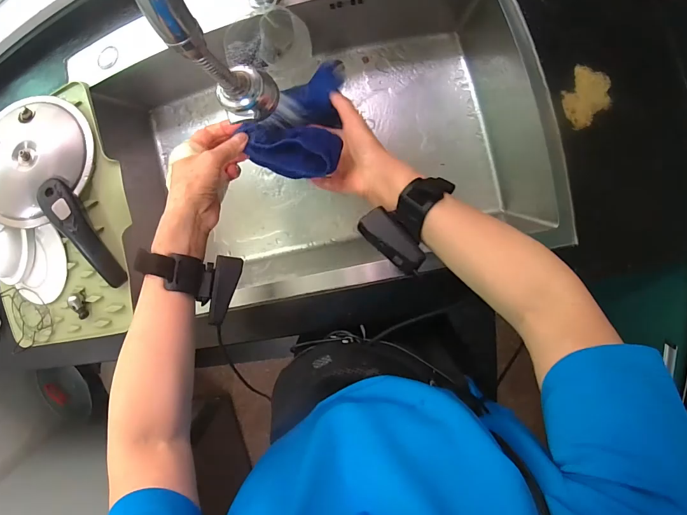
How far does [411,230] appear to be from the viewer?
15.22 inches

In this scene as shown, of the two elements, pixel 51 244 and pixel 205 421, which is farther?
pixel 205 421

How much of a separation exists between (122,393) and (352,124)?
0.361 meters

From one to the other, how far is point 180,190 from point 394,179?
0.214 meters

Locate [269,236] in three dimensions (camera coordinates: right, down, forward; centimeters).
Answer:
(-13.1, -3.9, 68.9)

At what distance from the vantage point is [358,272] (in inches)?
20.17

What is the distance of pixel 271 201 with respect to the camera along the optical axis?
0.676 meters

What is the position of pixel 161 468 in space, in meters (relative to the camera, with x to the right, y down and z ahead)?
(-0.141, 0.167, 0.253)

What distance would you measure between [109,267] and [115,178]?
131 millimetres

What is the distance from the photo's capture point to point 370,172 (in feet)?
1.346

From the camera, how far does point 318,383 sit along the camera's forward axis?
433mm

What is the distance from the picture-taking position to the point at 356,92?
2.087 feet

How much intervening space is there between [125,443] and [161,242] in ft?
0.608

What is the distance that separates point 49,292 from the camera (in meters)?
0.498

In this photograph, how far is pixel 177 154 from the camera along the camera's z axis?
0.379m

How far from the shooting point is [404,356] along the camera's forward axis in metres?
0.441

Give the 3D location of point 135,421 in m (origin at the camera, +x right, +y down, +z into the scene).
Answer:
(-0.174, 0.138, 0.275)

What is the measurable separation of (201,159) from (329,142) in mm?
140

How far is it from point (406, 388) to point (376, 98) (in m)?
0.500
